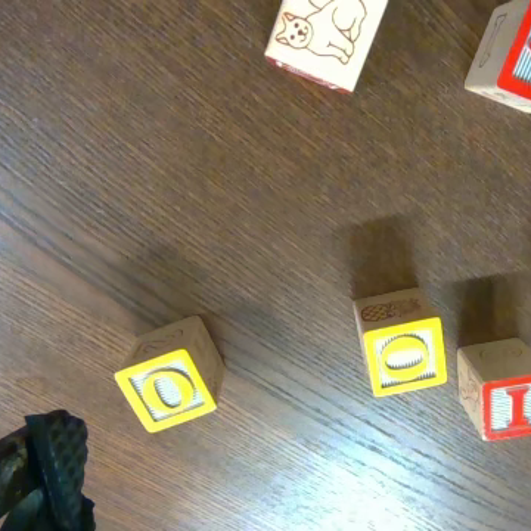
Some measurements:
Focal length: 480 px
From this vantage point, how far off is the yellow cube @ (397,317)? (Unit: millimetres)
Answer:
188
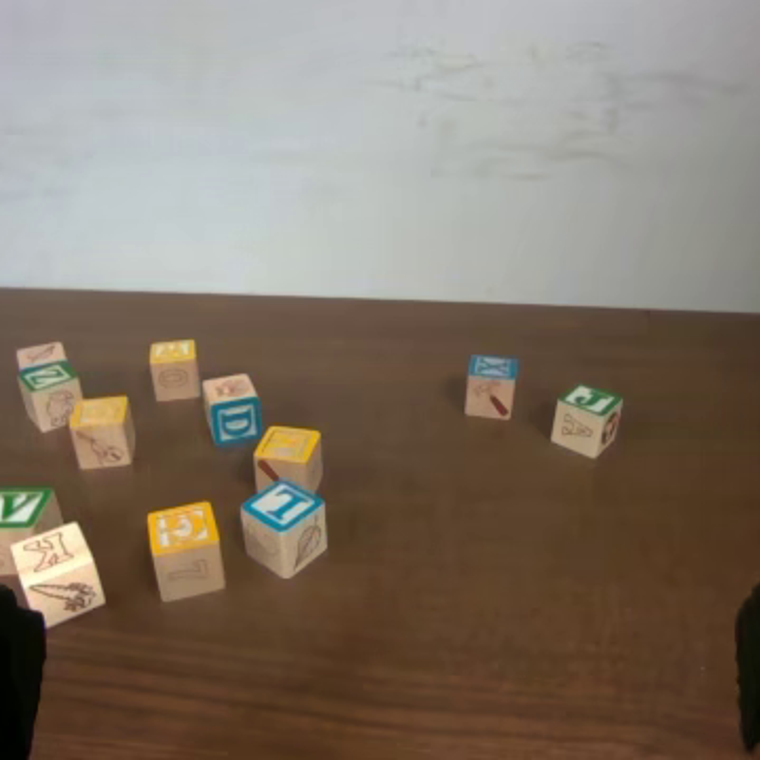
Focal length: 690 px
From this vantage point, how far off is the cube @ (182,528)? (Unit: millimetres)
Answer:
318
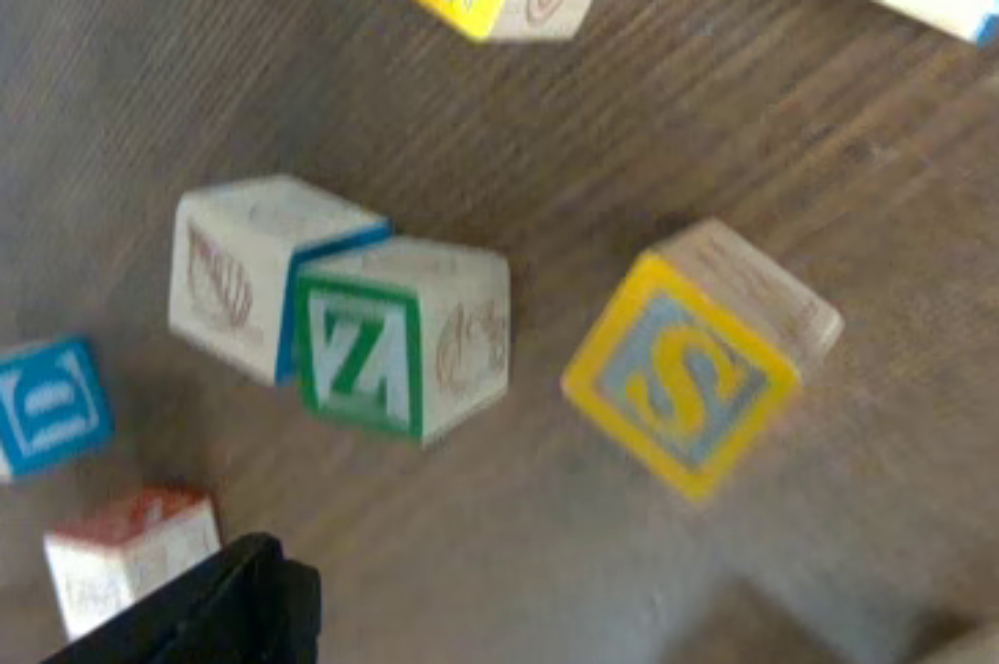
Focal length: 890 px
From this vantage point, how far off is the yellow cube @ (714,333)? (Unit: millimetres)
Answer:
137
